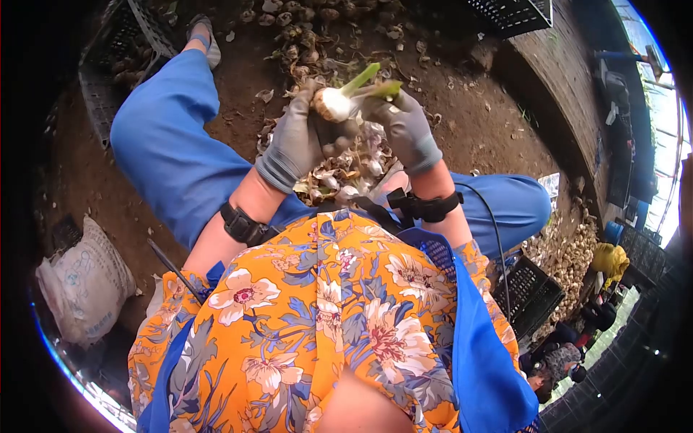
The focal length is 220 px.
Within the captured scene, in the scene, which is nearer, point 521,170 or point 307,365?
point 307,365

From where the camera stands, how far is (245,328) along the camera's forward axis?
13.2 centimetres

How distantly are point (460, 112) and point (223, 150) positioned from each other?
68.4cm

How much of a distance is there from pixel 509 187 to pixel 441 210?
17.8 cm

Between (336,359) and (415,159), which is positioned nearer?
(336,359)

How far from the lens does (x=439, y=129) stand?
0.640 m

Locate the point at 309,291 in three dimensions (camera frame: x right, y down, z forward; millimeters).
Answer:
(-40, 67, 169)

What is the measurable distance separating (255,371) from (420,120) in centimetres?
32.3

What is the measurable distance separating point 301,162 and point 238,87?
450 mm

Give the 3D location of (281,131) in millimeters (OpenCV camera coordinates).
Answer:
(-96, -96, 249)

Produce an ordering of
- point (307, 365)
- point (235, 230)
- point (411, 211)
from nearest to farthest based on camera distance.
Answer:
point (307, 365) → point (235, 230) → point (411, 211)

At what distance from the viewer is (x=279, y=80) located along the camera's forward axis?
1.670ft

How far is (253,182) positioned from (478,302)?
0.291 metres

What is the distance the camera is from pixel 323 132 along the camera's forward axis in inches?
11.87

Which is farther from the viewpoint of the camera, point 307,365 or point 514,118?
point 514,118

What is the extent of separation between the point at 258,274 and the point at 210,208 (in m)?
0.178

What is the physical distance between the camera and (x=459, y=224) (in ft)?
1.027

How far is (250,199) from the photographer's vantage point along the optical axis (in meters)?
0.261

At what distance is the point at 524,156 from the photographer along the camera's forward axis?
0.759m

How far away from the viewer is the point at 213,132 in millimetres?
511

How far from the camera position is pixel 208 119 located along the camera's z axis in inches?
14.33

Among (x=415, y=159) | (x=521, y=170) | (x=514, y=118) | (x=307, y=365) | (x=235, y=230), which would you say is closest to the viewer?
(x=307, y=365)

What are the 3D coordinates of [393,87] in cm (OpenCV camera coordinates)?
(4.5, -15.8, 25.5)
